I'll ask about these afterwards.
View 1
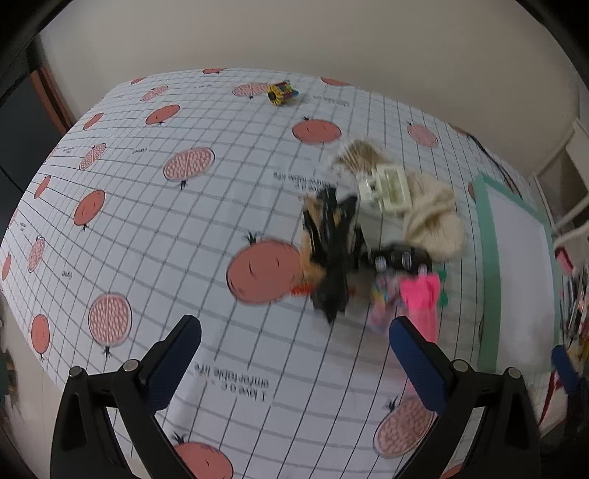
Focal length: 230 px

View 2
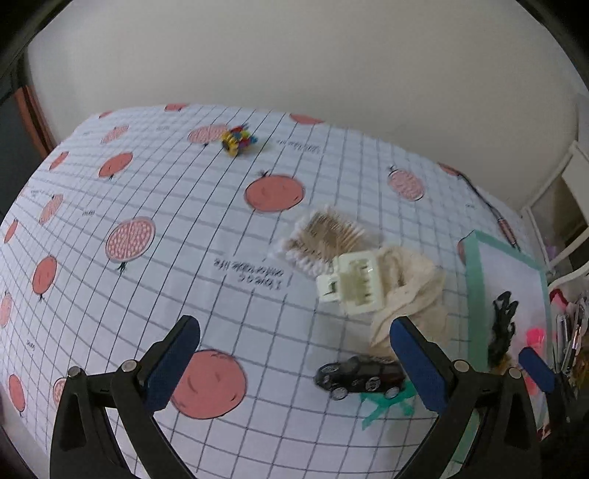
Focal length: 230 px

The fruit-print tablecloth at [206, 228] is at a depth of 227 mm.
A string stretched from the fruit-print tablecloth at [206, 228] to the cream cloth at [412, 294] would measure 207 mm.
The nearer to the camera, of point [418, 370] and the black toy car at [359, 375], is point [418, 370].
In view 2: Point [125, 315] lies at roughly 170 mm from the camera.
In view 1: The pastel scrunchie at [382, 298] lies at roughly 182 mm from the camera.
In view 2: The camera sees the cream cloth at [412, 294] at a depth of 163 mm.
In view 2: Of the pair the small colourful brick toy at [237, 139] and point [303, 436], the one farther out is the small colourful brick toy at [237, 139].
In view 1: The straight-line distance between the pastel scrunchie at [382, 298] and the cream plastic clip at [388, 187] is 114 mm.
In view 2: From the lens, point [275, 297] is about 200 mm away.
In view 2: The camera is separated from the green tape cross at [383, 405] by 157 mm.
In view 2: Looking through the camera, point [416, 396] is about 161 mm away.
